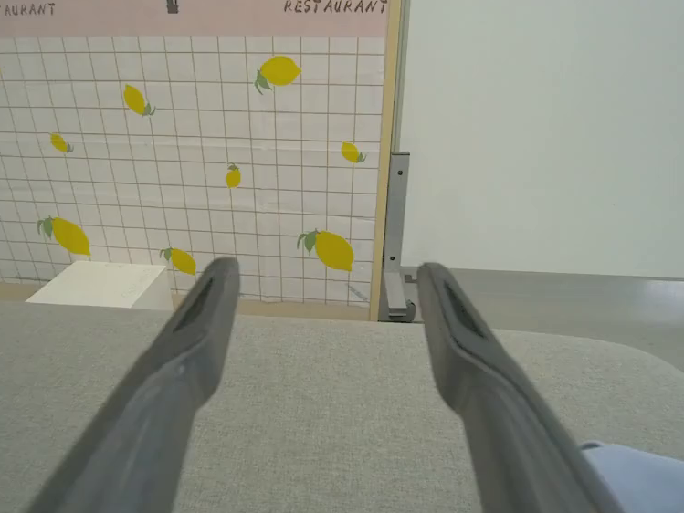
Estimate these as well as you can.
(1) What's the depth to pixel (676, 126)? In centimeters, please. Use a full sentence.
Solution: Looking through the camera, pixel (676, 126) is about 95.6 centimeters away.
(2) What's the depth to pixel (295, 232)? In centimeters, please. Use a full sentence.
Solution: Looking through the camera, pixel (295, 232) is about 92.5 centimeters away.
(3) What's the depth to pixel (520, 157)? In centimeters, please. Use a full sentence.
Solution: Looking through the camera, pixel (520, 157) is about 100.6 centimeters away.
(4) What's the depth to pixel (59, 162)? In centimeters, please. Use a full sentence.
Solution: Looking through the camera, pixel (59, 162) is about 88.5 centimeters away.
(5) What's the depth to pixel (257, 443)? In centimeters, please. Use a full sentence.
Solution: Looking through the camera, pixel (257, 443) is about 31.6 centimeters away.
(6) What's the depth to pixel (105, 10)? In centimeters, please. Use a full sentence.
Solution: Looking through the camera, pixel (105, 10) is about 75.0 centimeters away.
